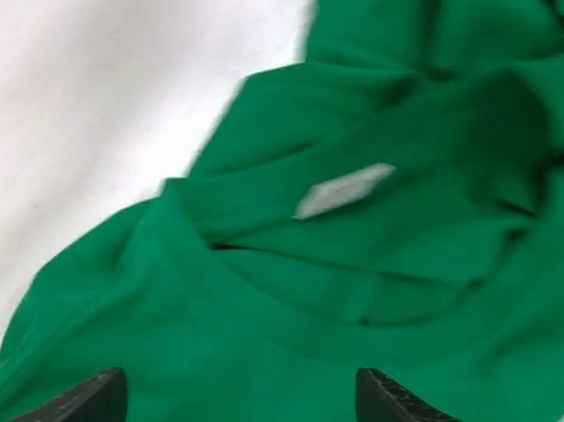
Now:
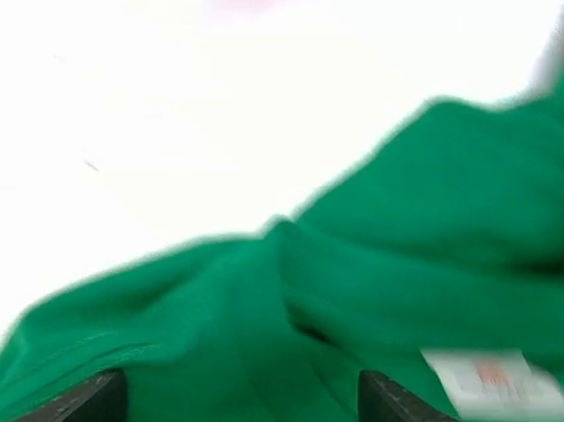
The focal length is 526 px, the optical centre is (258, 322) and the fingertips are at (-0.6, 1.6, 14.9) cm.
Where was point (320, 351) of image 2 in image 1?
[234, 257]
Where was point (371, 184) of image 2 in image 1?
[225, 138]
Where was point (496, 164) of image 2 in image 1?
[294, 99]
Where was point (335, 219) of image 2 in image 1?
[211, 165]
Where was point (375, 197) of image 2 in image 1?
[229, 145]
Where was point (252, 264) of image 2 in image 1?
[165, 213]
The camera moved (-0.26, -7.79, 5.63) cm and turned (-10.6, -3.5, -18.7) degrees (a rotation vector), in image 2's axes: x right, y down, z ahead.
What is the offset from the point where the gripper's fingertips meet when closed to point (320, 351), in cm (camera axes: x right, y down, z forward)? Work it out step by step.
Match in image 1: (234, 257)
Lens distortion: small
Without the rotation = (234, 257) rotated by (10.6, 3.5, 18.7) degrees = (305, 157)
Disparity in y = 157 - 351 = -194 px
Pixels from centre = 157 - 322 = -165 px
Depth = (focal length * move down - pixels from centre * move ahead) / disparity = (526 * (-7.79) - (-165) * 5.63) / (-194) = (-4097.54 - (-928.95)) / (-194) = -3168.59 / (-194) = 16.3 cm
Right of the camera = (x - centre x) * depth / focal length = (320 - 258) * 16.3 / 526 = 1.9 cm
Down from the camera = (y - centre y) * depth / focal length = (351 - 322) * 16.3 / 526 = 0.9 cm
From the fingertips = (right, down, depth) - fingertips = (1.9, 0.9, 16.3) - (-0.6, 1.6, 14.9) = (2.5, -0.7, 1.4) cm
Would the fingertips close on that exact spot? maybe
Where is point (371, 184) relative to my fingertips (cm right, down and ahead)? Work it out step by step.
Match in image 1: (225, 138)
Lens distortion: small
Without the rotation = (225, 138) rotated by (10.6, 3.5, 18.7) degrees = (338, 26)
Disparity in y = 26 - 184 = -158 px
Pixels from centre = 26 - 322 = -296 px
Depth = (focal length * move down - pixels from centre * move ahead) / disparity = (526 * (-7.79) - (-296) * 5.63) / (-158) = (-4097.54 - (-1666.48)) / (-158) = -2431.06 / (-158) = 15.4 cm
Right of the camera = (x - centre x) * depth / focal length = (371 - 258) * 15.4 / 526 = 3.3 cm
Down from the camera = (y - centre y) * depth / focal length = (184 - 322) * 15.4 / 526 = -4.0 cm
From the fingertips = (right, down, depth) - fingertips = (3.3, -4.0, 15.4) - (-0.6, 1.6, 14.9) = (3.9, -5.6, 0.5) cm
Would the fingertips close on that exact spot? no
